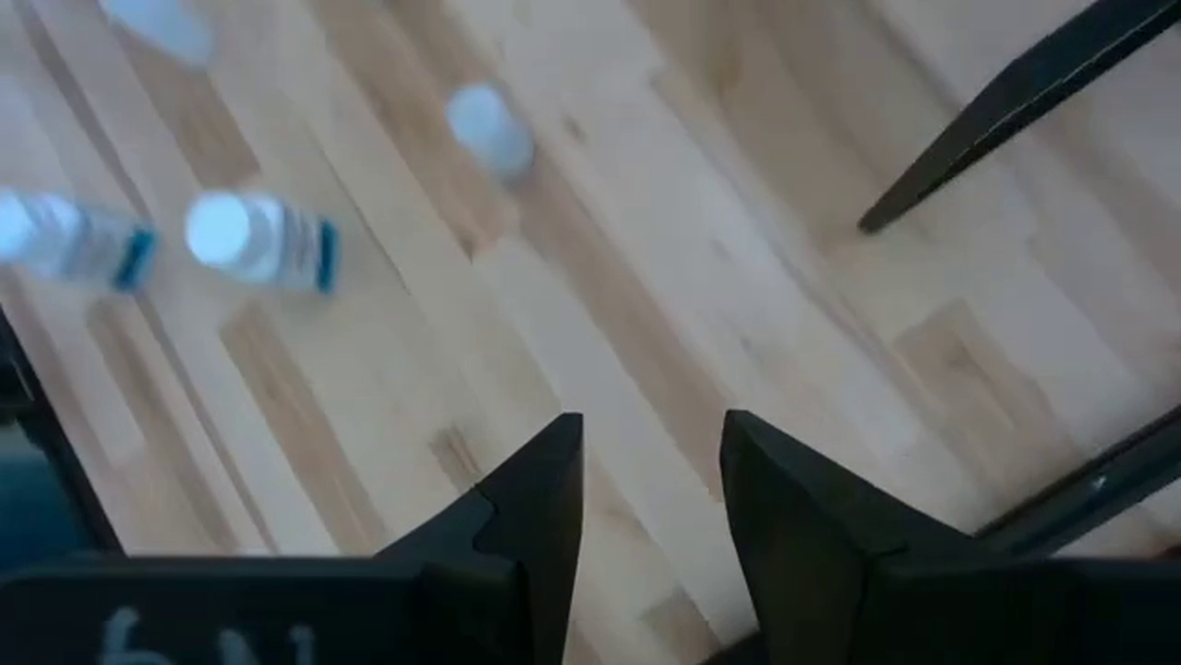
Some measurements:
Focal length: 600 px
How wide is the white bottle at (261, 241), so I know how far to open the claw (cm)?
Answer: 4.9 centimetres
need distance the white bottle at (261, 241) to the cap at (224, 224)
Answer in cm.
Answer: 1.9 centimetres
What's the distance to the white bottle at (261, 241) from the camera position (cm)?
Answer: 32.7 centimetres
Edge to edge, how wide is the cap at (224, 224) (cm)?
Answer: 4.2 centimetres
